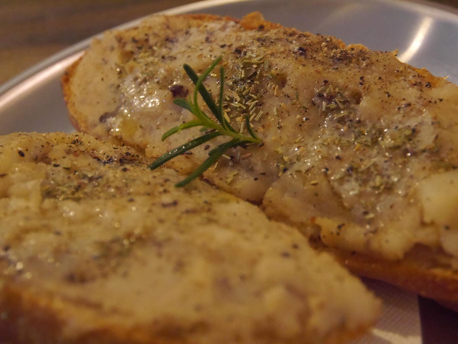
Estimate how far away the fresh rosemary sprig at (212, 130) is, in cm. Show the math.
Edge pixels: (148, 167), (249, 117)
Actual size ≈ 3.7 cm
Apparent size = √((249 − 148)² + (167 − 117)²) = 113 px
Focal length ≈ 1140 px
Distance from the camera = focal length × actual size ÷ apparent size = 1140 × 3.7 ÷ 113 = 37.3 cm
